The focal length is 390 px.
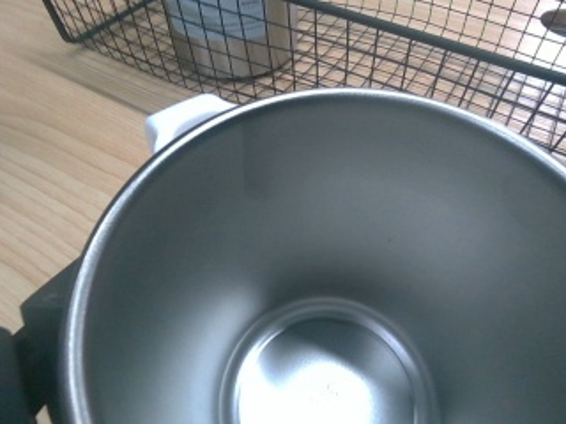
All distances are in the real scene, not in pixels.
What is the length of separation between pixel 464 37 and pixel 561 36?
0.077 meters

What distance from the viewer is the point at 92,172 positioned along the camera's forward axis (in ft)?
0.708

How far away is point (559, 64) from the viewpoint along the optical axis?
256 mm

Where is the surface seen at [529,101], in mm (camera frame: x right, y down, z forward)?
(156, -70, 232)

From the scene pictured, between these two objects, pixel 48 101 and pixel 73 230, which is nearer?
pixel 73 230

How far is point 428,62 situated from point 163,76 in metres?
0.183

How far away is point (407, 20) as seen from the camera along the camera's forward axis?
0.982 feet

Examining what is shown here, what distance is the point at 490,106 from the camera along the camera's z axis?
9.03 inches

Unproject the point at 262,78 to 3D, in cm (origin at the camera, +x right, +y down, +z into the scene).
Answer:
(-1.3, -8.9, 25.8)

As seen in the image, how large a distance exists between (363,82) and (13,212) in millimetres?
213

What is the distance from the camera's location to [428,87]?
0.799ft

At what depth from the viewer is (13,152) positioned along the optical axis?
0.229 metres

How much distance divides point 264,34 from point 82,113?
12.4cm

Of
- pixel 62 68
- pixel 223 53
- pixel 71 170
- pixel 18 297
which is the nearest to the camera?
pixel 18 297

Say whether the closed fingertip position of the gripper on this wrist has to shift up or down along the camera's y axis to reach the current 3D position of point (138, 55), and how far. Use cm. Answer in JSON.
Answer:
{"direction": "up", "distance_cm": 12.0}

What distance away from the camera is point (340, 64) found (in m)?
0.264

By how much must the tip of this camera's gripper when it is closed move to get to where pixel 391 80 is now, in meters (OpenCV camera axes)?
(0.056, -0.093, 0.137)

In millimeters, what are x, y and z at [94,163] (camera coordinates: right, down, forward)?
(-104, -27, 219)

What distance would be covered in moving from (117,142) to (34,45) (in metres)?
0.144

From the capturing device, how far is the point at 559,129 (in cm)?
21.5

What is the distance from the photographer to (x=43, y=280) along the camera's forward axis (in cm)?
17.7

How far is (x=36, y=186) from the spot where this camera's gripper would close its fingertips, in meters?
0.179

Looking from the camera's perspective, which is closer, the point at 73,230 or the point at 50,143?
the point at 73,230

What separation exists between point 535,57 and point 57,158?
31.7 centimetres

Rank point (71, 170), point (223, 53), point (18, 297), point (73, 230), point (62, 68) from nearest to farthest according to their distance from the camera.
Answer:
point (18, 297) < point (73, 230) < point (71, 170) < point (223, 53) < point (62, 68)

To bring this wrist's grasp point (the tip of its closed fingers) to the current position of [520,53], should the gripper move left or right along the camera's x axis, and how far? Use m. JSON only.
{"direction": "right", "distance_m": 0.155}

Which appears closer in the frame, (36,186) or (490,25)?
(36,186)
